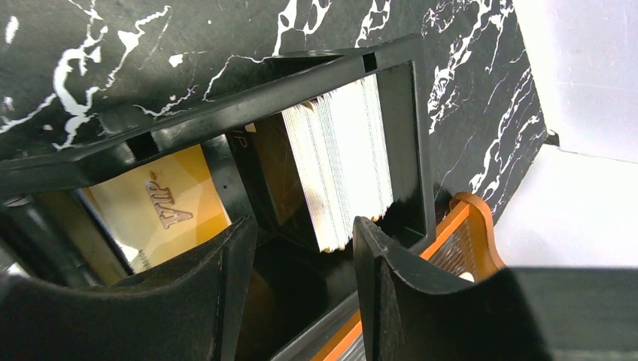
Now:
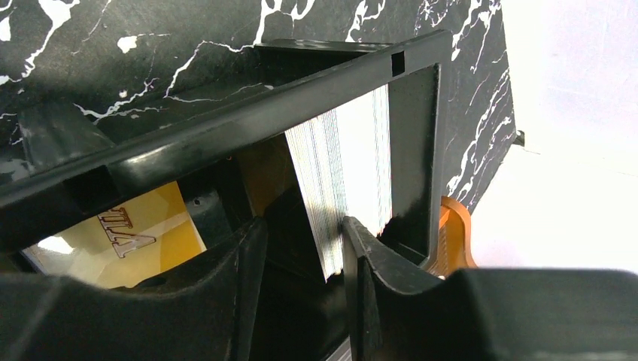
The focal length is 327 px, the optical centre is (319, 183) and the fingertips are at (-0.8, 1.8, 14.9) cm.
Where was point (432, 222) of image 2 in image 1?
[426, 203]
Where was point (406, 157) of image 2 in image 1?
[401, 148]
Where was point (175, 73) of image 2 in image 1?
[211, 81]
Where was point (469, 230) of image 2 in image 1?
[491, 225]
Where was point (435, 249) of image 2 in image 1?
[433, 228]
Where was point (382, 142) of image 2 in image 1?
[376, 134]
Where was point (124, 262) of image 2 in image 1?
[168, 232]
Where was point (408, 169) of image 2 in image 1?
[404, 159]
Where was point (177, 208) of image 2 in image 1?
[209, 191]
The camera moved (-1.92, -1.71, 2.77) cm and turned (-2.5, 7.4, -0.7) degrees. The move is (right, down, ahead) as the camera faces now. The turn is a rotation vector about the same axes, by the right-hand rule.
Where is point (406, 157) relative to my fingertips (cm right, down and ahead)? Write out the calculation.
In image 1: (401, 148)
Lens distortion: small
Corrected for the turn = (401, 148) rotated by (2.5, -7.4, 0.7) degrees = (358, 135)
Shift in x = 358 - 406 = -48 px
Pixels from centre = 358 - 319 = 39 px
Depth = (focal length * move right - pixels from centre * move ahead) / shift = (327 * (-1.92) - 39 * 2.77) / (-48) = (-627.84 - 108.03) / (-48) = -735.87 / (-48) = 15.3 cm
Right of the camera = (x - centre x) * depth / focal length = (406 - 319) * 15.3 / 327 = 4.1 cm
Down from the camera = (y - centre y) * depth / focal length = (157 - 183) * 15.3 / 327 = -1.2 cm
Offset = (right, down, depth) - fingertips = (4.1, -1.2, 15.3) - (-0.8, 1.8, 14.9) = (4.9, -3.0, 0.4) cm
Between the fingers? no
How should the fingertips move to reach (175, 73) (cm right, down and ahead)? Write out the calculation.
In image 1: (211, 81)
Lens distortion: small
Corrected for the turn = (211, 81) rotated by (2.5, -7.4, 0.7) degrees = (161, 57)
Shift in y = 57 - 73 = -16 px
Pixels from centre = 57 - 183 = -126 px
Depth = (focal length * move down - pixels from centre * move ahead) / shift = (327 * (-1.71) - (-126) * 2.77) / (-16) = (-559.17 - (-349.02)) / (-16) = -210.15 / (-16) = 13.1 cm
Right of the camera = (x - centre x) * depth / focal length = (175 - 319) * 13.1 / 327 = -5.8 cm
Down from the camera = (y - centre y) * depth / focal length = (73 - 183) * 13.1 / 327 = -4.4 cm
Offset = (right, down, depth) - fingertips = (-5.8, -4.4, 13.1) - (-0.8, 1.8, 14.9) = (-5.0, -6.2, -1.8) cm
Between the fingers? no
